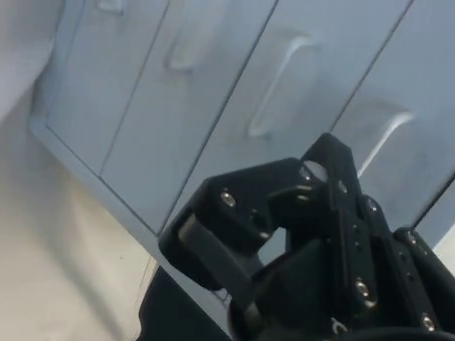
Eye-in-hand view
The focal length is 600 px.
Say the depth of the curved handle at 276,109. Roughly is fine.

Approx. 0.39 meters

